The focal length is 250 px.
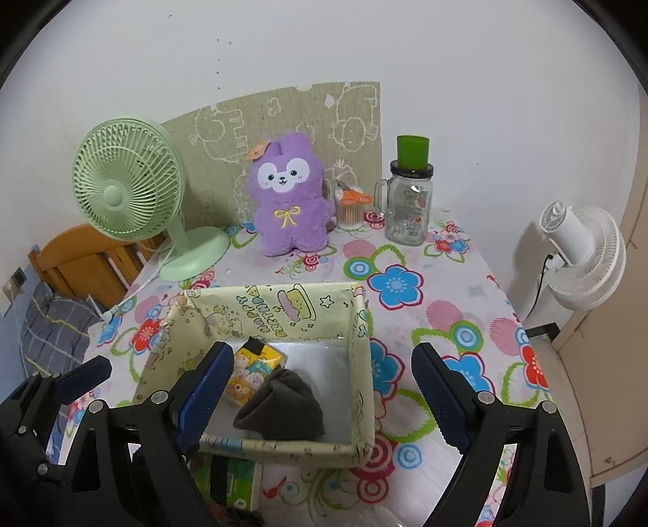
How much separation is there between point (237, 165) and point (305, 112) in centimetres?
17.6

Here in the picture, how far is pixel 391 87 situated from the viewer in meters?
0.35

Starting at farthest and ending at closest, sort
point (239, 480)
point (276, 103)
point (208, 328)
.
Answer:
point (276, 103) > point (208, 328) > point (239, 480)

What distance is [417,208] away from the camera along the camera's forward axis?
1.207 ft

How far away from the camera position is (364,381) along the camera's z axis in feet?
0.52

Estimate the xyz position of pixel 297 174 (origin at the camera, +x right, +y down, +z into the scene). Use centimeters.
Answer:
(-4.1, -17.3, 39.4)

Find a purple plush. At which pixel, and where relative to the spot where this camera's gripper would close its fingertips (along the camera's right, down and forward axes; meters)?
(289,202), offset (-0.055, -0.159, 0.264)

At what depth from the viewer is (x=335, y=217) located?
0.48 meters

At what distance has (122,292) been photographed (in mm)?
686

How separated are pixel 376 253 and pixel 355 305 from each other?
8.74 inches

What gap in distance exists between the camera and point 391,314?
0.32m

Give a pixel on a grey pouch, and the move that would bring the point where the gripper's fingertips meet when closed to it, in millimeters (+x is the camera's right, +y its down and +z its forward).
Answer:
(283, 399), offset (-33, 62, 54)

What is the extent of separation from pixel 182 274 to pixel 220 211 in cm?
18.7

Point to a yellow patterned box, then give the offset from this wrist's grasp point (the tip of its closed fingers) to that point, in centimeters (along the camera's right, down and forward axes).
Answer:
[362, 352], offset (2.9, 1.9, 4.8)

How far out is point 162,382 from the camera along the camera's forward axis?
0.18 m

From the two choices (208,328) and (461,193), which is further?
(461,193)

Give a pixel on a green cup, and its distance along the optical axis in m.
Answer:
(412, 152), 0.324 m

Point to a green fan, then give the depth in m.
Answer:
(134, 191), 0.262 m

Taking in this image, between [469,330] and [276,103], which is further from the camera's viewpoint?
[276,103]

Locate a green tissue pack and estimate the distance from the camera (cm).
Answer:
(234, 478), 16.1 cm

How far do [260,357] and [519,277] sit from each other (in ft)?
2.76

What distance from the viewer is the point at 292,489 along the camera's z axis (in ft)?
0.56

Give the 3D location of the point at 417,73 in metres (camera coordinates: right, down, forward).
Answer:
(0.179, -0.382, 0.326)
